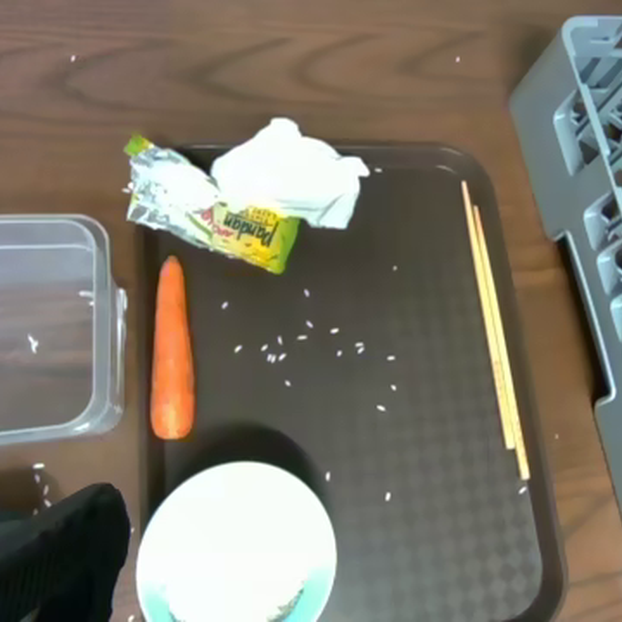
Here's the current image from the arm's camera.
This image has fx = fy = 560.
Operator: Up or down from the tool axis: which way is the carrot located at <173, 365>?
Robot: down
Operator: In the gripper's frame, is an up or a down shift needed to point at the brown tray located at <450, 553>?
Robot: down
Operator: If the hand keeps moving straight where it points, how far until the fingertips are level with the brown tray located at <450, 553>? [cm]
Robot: 22.6
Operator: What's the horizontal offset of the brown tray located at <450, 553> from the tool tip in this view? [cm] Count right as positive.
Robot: +4.2
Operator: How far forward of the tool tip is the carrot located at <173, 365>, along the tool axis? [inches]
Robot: 10.4
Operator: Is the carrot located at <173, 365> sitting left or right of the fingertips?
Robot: left
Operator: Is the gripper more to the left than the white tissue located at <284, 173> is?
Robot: no
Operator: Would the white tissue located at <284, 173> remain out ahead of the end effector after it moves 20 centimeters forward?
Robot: yes
